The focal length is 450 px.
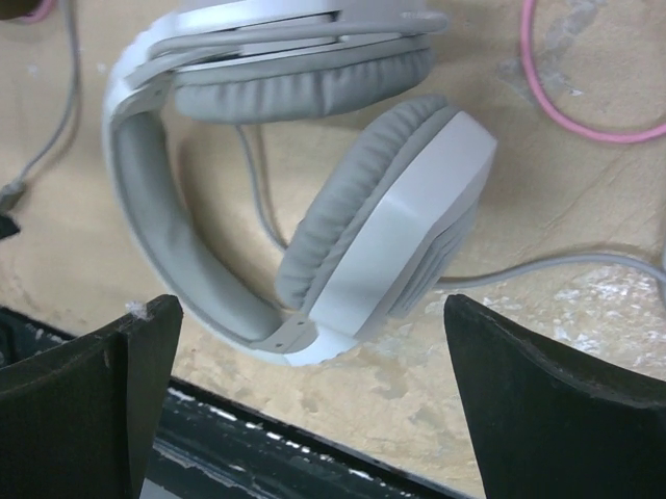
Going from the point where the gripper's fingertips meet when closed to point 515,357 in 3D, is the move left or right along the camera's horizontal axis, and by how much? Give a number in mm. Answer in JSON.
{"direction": "right", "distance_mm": 46}

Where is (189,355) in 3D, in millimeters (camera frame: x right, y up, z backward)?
(-113, -83, -349)

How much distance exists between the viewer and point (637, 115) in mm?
198

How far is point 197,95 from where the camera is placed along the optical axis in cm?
17.0

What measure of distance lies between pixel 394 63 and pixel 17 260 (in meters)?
0.405

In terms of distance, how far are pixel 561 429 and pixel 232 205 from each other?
0.245 meters

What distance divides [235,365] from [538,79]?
0.865 feet

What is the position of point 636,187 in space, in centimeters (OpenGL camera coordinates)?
(13.5, 2.8, -20.5)

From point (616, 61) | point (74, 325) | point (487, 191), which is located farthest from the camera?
point (74, 325)

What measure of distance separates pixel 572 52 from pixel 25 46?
0.359 meters

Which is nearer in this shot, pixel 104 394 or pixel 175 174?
pixel 104 394

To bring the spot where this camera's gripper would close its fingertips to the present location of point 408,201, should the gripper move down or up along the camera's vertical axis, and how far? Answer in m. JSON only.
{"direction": "up", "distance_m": 0.033}

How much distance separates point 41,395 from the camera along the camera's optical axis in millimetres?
72

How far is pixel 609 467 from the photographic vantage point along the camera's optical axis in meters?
0.067

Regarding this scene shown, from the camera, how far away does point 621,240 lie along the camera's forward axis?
21.3 centimetres

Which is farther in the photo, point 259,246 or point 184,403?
point 184,403

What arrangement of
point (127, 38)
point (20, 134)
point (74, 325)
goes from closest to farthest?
point (127, 38)
point (20, 134)
point (74, 325)

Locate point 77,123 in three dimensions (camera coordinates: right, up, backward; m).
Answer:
(-0.189, 0.093, -0.325)

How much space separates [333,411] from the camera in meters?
0.309

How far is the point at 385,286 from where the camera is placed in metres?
0.157

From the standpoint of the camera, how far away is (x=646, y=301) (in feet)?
0.711

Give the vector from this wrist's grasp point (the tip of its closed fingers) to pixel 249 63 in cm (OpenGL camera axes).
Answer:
(-2.2, 8.3, -0.9)

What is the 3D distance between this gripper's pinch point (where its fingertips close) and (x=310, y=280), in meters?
0.010

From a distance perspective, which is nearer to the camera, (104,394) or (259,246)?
(104,394)

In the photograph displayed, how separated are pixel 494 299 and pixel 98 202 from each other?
29.1cm

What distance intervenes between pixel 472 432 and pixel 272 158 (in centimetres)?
19.6

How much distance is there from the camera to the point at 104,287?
366 mm
